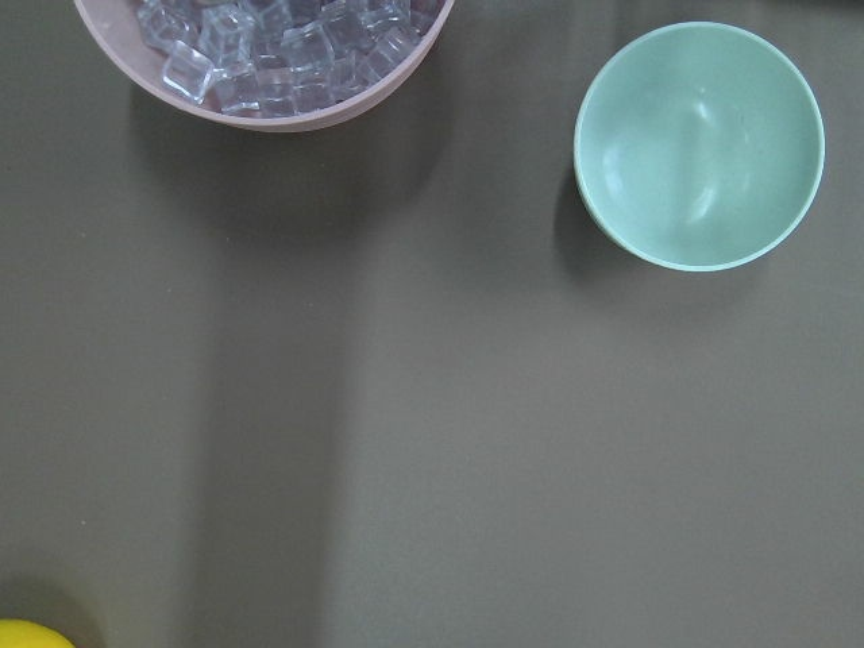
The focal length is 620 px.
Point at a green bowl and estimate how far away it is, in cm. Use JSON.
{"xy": [698, 146], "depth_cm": 38.7}
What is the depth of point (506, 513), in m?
0.397
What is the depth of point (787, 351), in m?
0.397
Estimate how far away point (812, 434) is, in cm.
39.7
